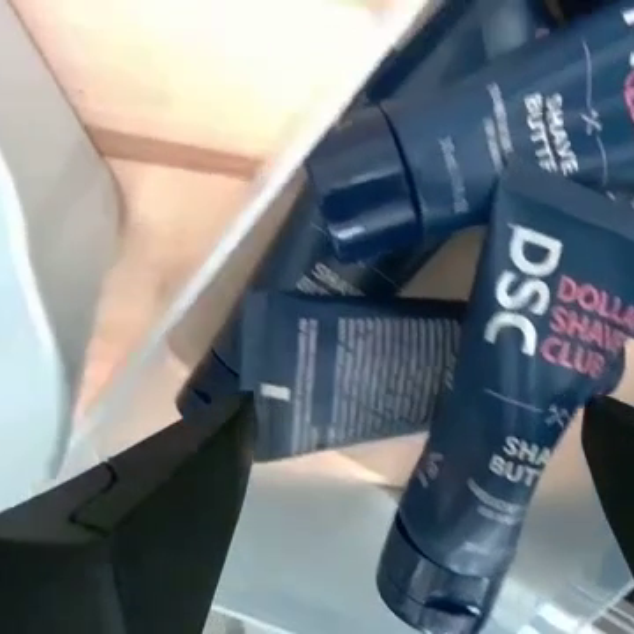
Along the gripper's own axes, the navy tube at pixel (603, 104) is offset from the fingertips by 3.5 cm right, 5.6 cm up and 2.1 cm forward.
